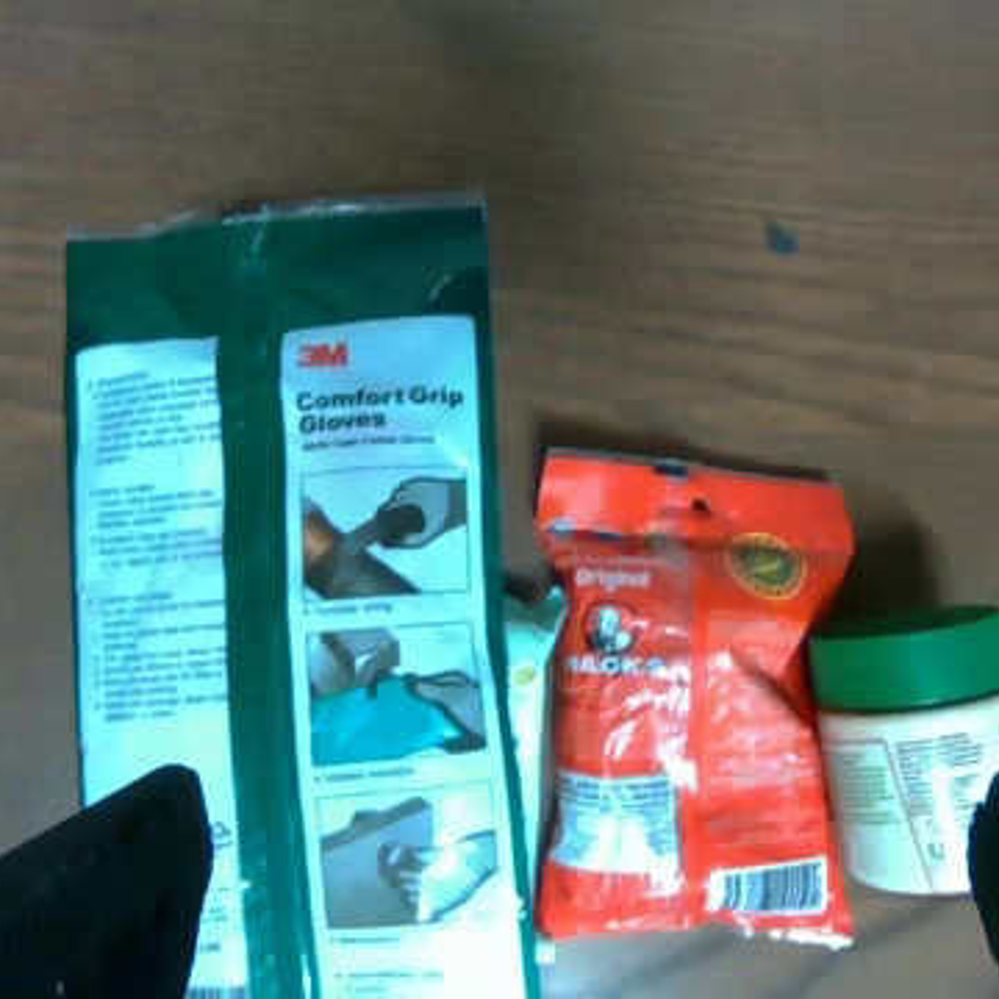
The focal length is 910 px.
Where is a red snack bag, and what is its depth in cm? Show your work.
Pixel: (697, 553)
Edge pixels: (696, 467), (696, 925)
Apparent span = 925 − 467 = 458 px
Actual span ≈ 15.3 cm
Depth = focal length × actual span / apparent span = 910 × 15.3 / 458 = 30.4 cm
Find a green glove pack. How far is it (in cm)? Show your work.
Pixel: (278, 328)
Edge pixels: (75, 617), (499, 595)
Apparent span = √((499 − 75)² + (617 − 595)²) = 425 px
Actual span ≈ 13.1 cm
Depth = focal length × actual span / apparent span = 910 × 13.1 / 425 = 28.0 cm
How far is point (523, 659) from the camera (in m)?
0.28
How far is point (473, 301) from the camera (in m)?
0.29
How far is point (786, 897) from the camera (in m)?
0.30
